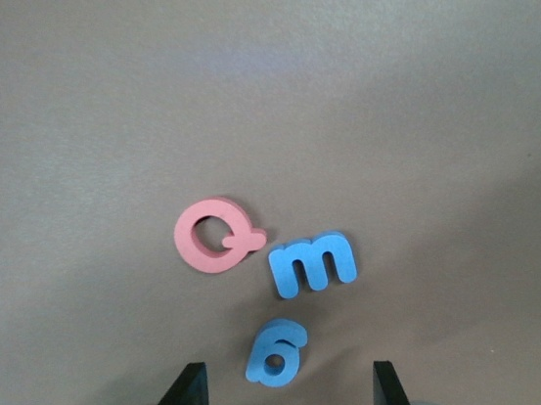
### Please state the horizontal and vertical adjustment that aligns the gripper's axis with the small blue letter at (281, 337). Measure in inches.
0.2 left / 0.4 up

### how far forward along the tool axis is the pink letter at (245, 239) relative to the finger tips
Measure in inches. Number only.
0.3

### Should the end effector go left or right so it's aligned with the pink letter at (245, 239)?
left

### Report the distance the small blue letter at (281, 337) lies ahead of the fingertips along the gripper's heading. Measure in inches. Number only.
0.6

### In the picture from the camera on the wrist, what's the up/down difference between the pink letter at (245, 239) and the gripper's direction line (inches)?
2.3 up

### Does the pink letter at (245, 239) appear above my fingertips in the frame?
yes

